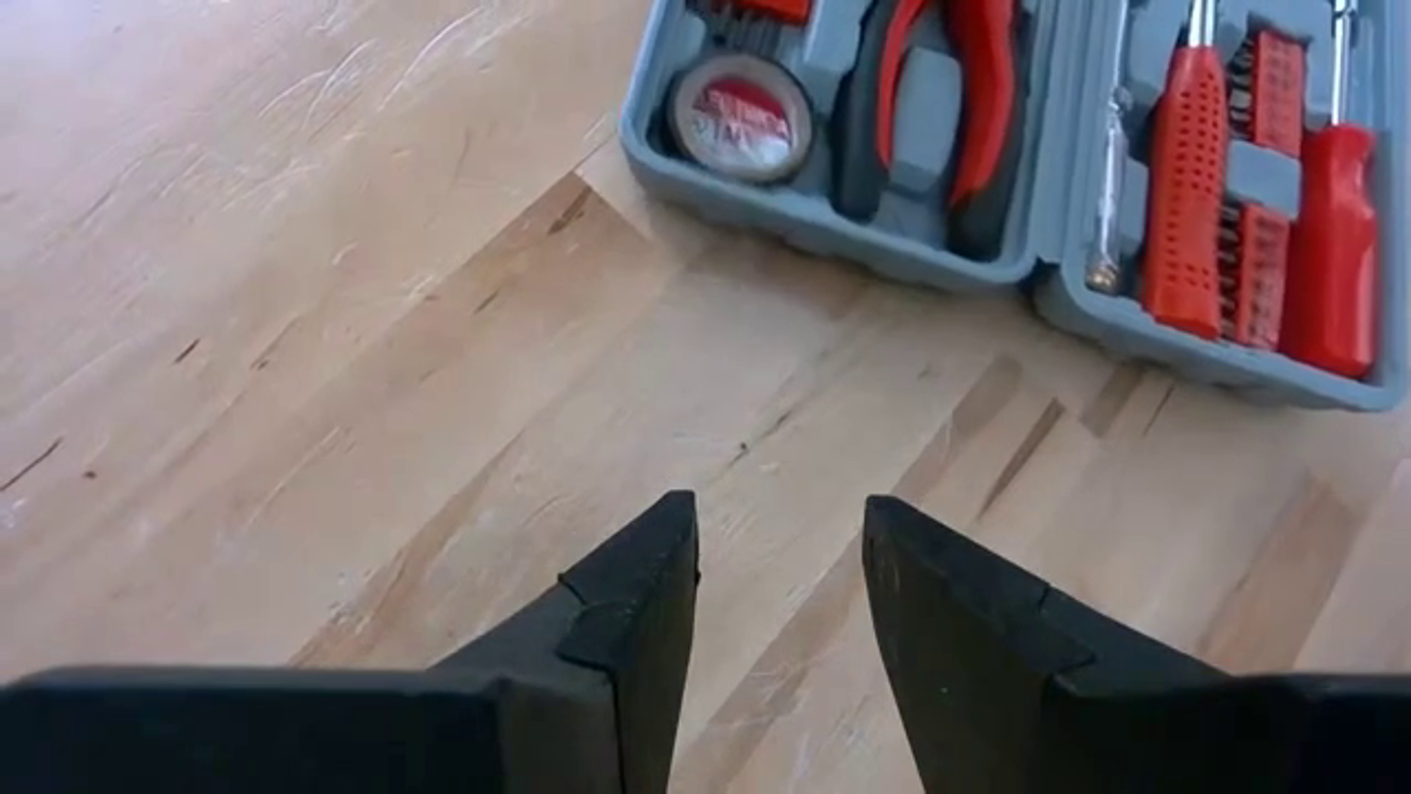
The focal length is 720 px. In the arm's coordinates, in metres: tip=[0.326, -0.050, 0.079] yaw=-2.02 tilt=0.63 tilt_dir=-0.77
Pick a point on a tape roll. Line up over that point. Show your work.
Tape roll: at (741, 115)
Where the gripper would land: (681, 551)
Gap right in the image ≈ 0.012 m
Gap up in the image ≈ 0.117 m
Image right, in the arm's axes = (cos(yaw), sin(yaw)) = (cos(-2.02), sin(-2.02)) = (-0.434, -0.901)
Image up, in the arm's axes = (-sin(yaw), cos(yaw)) = (0.901, -0.434)
Move = gap right * image right + gap up * image up = 0.012 * (-0.434, -0.901) + 0.117 * (0.901, -0.434) = (0.100, -0.062) m
Target = tip + move = (0.326, -0.050) + (0.100, -0.062) = (0.426, -0.112) m
Distance to move = sqrt(0.100^2 + (-0.062)^2) = 0.118 m
Lined up before the move (within 0.02 m)? 0.118 >= 0.02, so no
